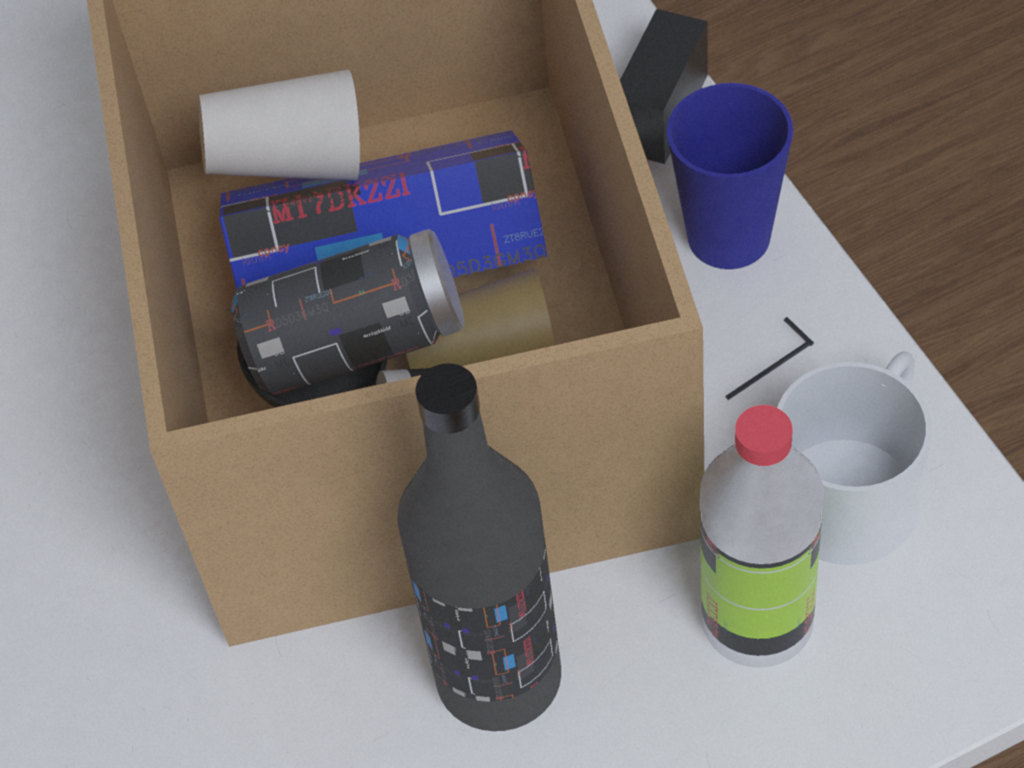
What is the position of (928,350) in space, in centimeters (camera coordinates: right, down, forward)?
(47.4, -3.8, 242.9)

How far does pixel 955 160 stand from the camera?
258.4 centimetres

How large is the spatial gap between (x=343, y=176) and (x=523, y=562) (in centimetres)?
35.5

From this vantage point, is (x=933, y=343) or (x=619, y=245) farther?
(x=933, y=343)

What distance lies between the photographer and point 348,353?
49.28 inches

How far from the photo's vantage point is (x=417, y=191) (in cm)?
136.6

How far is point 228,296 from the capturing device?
1451 millimetres

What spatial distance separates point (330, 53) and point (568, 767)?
1.730 ft

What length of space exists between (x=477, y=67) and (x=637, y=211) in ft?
1.067

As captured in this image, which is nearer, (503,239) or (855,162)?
(503,239)

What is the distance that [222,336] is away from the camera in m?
1.432

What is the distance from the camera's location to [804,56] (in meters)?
2.700

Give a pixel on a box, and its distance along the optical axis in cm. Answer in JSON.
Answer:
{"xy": [391, 200], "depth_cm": 136.5}

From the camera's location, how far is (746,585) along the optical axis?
46.69 inches

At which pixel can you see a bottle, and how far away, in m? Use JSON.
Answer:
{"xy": [478, 564], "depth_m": 1.098}

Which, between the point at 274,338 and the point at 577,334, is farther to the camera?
the point at 577,334

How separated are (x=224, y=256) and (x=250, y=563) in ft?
1.027

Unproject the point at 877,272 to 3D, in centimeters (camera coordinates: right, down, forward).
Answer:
(42.9, -13.1, 249.7)

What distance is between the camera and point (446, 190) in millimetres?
1368
